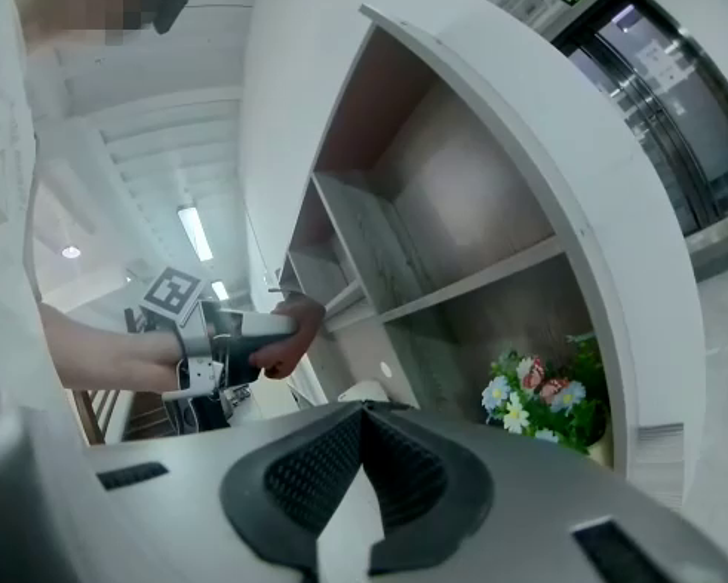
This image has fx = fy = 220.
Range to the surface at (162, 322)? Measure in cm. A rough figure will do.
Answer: About 20 centimetres from the camera.
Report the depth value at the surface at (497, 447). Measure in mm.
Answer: It's about 59 millimetres away.
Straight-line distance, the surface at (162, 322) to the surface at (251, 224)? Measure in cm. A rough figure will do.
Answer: It comes to 210 centimetres.
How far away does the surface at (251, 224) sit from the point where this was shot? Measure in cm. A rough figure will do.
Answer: Somewhere near 199 centimetres.
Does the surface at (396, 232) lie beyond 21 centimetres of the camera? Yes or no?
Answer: Yes.
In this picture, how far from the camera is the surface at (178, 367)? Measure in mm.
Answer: I'd estimate 201 millimetres.
